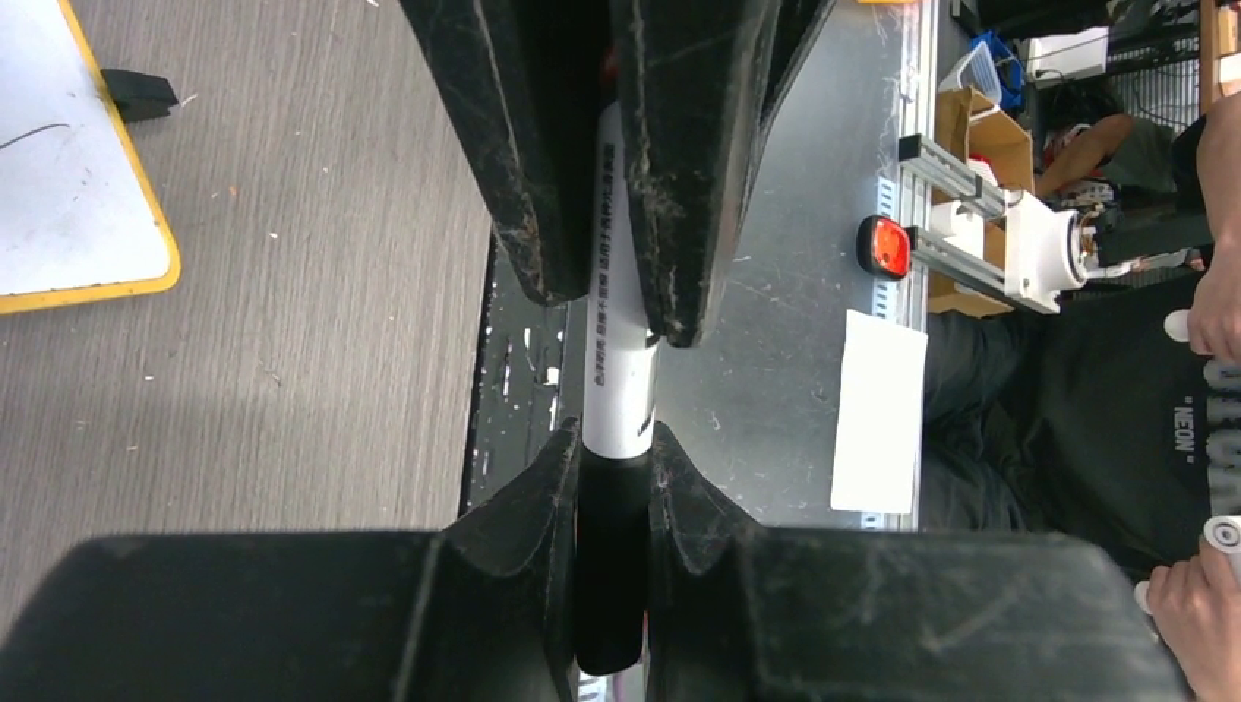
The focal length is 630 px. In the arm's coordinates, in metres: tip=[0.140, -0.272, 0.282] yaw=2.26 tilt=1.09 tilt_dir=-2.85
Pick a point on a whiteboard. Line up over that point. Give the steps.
Whiteboard: at (88, 249)
Where the gripper would land: (335, 416)
Gap right in the picture ≈ -0.111 m
Gap up in the picture ≈ 0.068 m
Picture right, in the arm's axes = (cos(yaw), sin(yaw)) = (cos(2.26), sin(2.26)) = (-0.636, 0.772)
Picture up, in the arm's axes = (-sin(yaw), cos(yaw)) = (-0.772, -0.636)
Move = gap right * picture right + gap up * picture up = -0.111 * (-0.636, 0.772) + 0.068 * (-0.772, -0.636) = (0.018, -0.129) m
New position = tip + move = (0.140, -0.272) + (0.018, -0.129) = (0.158, -0.401) m
Distance to move = sqrt(0.018^2 + (-0.129)^2) = 0.130 m
Lined up to begin with (within 0.02 m)? 0.130 >= 0.02, so no
